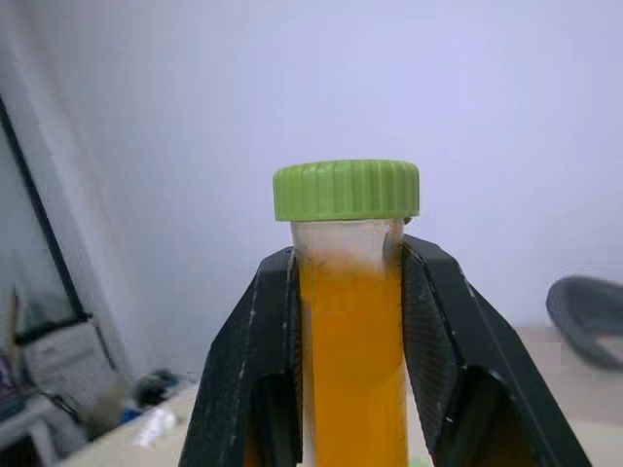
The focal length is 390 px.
estimated depth of the spot at pixel (x=565, y=312): 0.431 m
viewer distance to the spot at pixel (x=377, y=433): 0.086 m
the yellow tube seen at (x=352, y=341) range from camera: 0.082 m
closest between the spot at pixel (x=232, y=57) and the spot at pixel (x=418, y=287): the spot at pixel (x=418, y=287)
range to the spot at pixel (x=314, y=265): 0.082 m
depth at the spot at pixel (x=436, y=448): 0.070 m
the spot at pixel (x=340, y=386) distance from lens: 0.085 m
